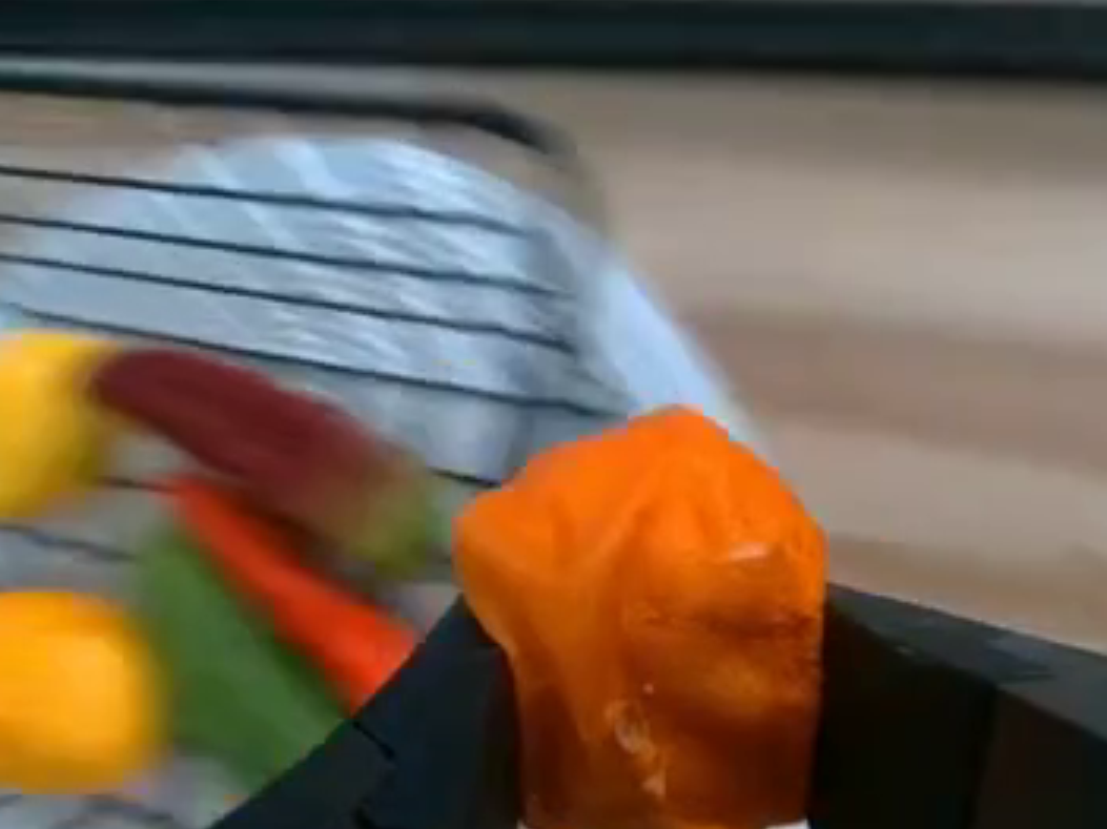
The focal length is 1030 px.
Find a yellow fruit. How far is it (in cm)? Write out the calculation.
Location: (4, 679)
Opposite edges: (6, 594), (6, 789)
Apparent span = 789 - 594 = 195 px
Physical span ≈ 5.6 cm
Distance = focal length × physical span / apparent span = 1030 × 5.6 / 195 = 29.6 cm
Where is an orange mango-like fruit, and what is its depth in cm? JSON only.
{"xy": [641, 553], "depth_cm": 9.0}
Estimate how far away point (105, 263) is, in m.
0.373
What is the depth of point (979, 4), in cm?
28.0
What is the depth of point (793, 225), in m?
0.295
